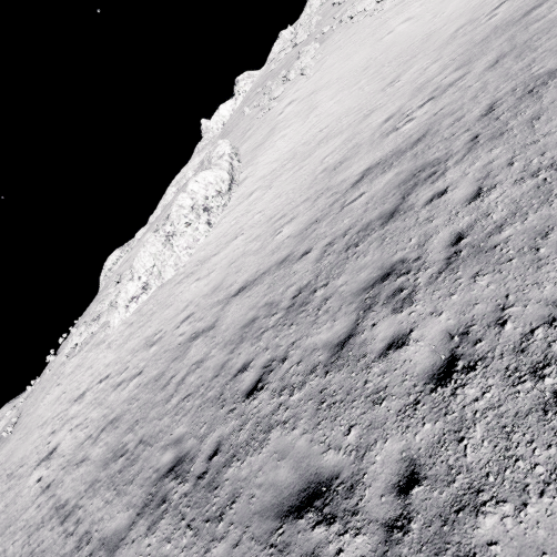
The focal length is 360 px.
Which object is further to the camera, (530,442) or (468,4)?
(468,4)

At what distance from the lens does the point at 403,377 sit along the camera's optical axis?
4608mm

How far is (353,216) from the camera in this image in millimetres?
10205

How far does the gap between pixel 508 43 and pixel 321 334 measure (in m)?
12.9

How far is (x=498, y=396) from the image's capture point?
352cm

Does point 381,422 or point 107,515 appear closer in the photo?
point 381,422

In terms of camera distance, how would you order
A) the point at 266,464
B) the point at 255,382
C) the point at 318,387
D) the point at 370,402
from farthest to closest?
the point at 255,382
the point at 318,387
the point at 266,464
the point at 370,402

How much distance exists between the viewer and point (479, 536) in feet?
9.15

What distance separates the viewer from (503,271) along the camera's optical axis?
4.75 meters

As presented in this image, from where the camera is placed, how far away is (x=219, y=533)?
16.4ft

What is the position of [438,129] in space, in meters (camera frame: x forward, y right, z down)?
(10.62, 4.89, -4.54)

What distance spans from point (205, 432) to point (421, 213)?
21.3 feet

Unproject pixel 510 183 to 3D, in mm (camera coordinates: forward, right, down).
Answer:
(6207, 4188, -1706)

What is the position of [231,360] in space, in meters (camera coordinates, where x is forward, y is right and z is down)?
(9.07, -1.18, 2.08)

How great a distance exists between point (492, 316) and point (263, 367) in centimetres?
465

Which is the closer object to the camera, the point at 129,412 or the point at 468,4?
the point at 129,412

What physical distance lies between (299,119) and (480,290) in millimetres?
21734

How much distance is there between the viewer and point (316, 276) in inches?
356

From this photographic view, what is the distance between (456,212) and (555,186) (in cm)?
163

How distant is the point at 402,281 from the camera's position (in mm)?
6270

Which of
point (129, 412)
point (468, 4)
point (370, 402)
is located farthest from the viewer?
point (468, 4)

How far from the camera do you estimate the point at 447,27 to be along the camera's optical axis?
1816 cm

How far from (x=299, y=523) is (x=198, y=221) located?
18569 mm
